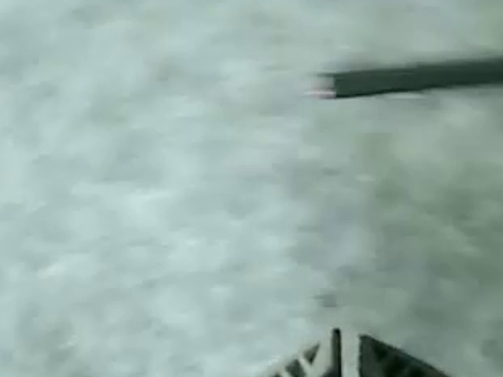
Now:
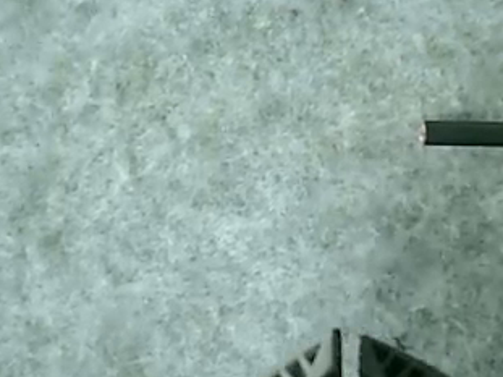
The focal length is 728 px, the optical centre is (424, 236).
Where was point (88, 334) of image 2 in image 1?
[9, 322]
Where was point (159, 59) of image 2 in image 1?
[42, 31]
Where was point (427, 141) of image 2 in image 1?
[337, 95]
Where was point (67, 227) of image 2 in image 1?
out of view
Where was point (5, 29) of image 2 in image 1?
out of view
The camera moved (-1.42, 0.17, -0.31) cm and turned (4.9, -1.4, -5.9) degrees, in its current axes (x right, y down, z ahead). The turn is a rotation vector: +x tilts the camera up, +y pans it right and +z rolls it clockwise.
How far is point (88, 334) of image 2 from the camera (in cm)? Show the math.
Same point in image 1: (9, 322)
Lens distortion: small
Corrected for the turn = (9, 322) rotated by (-4.9, 1.4, 5.9) degrees = (18, 342)
Shift in x = 18 - 88 = -70 px
Pixels from centre = 18 - 424 = -406 px
Depth = (focal length * move right - pixels from centre * move ahead) / shift = (728 * (-1.42) - (-406) * (-0.31)) / (-70) = (-1033.76 - 125.86) / (-70) = -1159.62 / (-70) = 16.6 cm
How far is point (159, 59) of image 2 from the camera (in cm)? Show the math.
Same point in image 1: (42, 31)
Lens distortion: small
Corrected for the turn = (42, 31) rotated by (-4.9, 1.4, 5.9) degrees = (91, 63)
Shift in x = 91 - 159 = -68 px
Pixels from centre = 91 - 424 = -333 px
Depth = (focal length * move right - pixels from centre * move ahead) / shift = (728 * (-1.42) - (-333) * (-0.31)) / (-68) = (-1033.76 - 103.23) / (-68) = -1136.99 / (-68) = 16.7 cm
